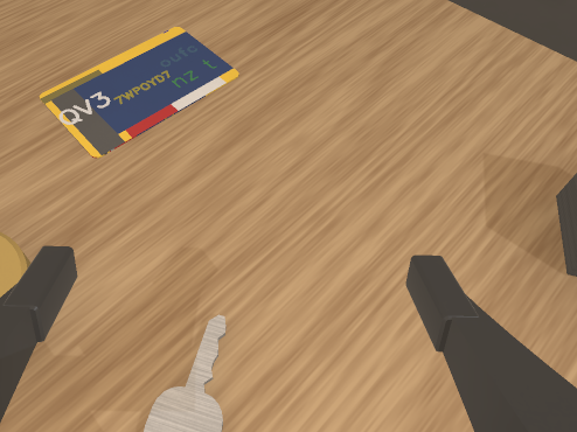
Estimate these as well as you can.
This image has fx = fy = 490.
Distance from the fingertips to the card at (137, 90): 15.7 cm.
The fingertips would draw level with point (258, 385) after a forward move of 2.4 cm.
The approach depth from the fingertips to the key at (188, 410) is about 1.5 cm.
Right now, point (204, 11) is 21.2 cm from the gripper tips.
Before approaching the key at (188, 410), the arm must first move 1.7 cm left and 6.5 cm down.
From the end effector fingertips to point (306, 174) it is 10.9 cm.
